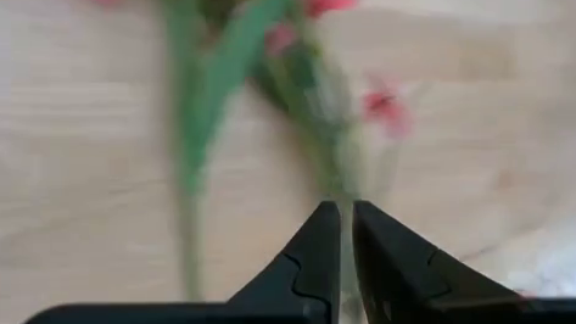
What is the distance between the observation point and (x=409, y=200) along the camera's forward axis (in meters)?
0.274

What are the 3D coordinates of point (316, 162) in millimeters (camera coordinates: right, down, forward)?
(17, 0, 233)

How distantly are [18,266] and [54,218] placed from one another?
2.2 cm

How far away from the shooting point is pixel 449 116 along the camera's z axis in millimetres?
287

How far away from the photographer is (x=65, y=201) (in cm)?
17.4

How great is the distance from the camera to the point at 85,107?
174 millimetres

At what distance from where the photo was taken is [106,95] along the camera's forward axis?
177 millimetres

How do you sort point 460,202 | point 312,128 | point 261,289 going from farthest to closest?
point 460,202 → point 312,128 → point 261,289

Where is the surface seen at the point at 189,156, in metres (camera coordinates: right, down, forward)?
(-0.048, -0.003, 0.198)

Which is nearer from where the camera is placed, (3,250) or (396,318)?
(396,318)

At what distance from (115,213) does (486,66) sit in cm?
28.3

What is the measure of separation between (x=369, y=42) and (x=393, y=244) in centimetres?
19.4

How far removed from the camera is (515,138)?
330 mm

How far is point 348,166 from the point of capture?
24.5 cm

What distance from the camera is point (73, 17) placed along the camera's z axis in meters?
0.168

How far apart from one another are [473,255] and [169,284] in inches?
9.37

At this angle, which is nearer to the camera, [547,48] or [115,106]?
[115,106]
